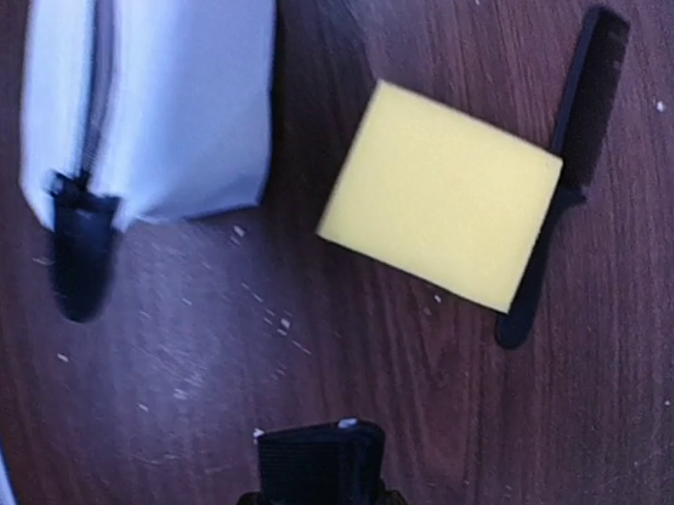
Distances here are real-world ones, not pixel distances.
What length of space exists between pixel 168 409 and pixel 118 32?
0.185 metres

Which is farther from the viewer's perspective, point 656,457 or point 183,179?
point 656,457

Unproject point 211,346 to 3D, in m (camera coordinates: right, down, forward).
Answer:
(-0.062, 0.047, 0.232)

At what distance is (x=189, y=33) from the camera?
0.448 feet

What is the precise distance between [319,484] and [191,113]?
0.361 feet

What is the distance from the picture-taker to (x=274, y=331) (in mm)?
229

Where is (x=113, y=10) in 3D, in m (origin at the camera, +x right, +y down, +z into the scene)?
(-0.071, -0.078, 0.132)

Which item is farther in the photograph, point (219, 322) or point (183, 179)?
point (219, 322)

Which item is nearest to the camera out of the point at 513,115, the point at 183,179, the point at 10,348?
the point at 183,179

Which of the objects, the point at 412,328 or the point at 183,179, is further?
the point at 412,328

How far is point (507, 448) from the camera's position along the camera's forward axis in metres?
0.224

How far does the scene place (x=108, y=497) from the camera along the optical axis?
0.240 metres

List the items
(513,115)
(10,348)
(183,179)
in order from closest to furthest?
(183,179) → (513,115) → (10,348)

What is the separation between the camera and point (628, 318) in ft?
0.715

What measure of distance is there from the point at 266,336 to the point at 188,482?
9.7cm

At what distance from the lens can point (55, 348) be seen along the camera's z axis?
0.238 m

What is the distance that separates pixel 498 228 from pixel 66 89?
168 millimetres

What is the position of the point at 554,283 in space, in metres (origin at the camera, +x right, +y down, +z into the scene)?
(0.106, 0.015, 0.220)

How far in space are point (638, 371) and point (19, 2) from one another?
422mm

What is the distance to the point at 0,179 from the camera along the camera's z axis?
9.32 inches

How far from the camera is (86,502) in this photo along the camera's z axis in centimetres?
24.1

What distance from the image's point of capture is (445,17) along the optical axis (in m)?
0.218

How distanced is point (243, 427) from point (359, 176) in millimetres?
137
